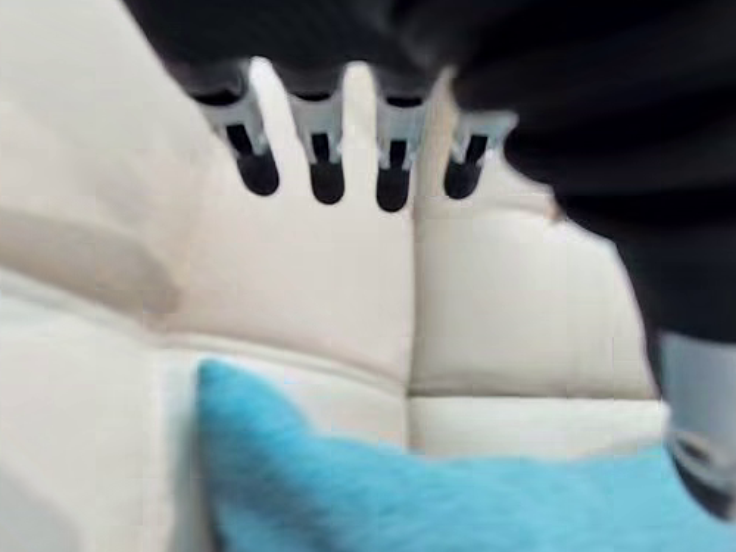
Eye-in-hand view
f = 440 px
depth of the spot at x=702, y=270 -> 0.073 meters
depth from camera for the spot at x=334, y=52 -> 0.080 meters
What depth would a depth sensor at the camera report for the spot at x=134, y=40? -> 0.167 meters
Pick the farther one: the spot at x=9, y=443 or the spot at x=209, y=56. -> the spot at x=9, y=443
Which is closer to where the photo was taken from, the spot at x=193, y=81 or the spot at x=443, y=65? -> the spot at x=443, y=65
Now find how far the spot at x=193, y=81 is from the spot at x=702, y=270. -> 0.108 meters
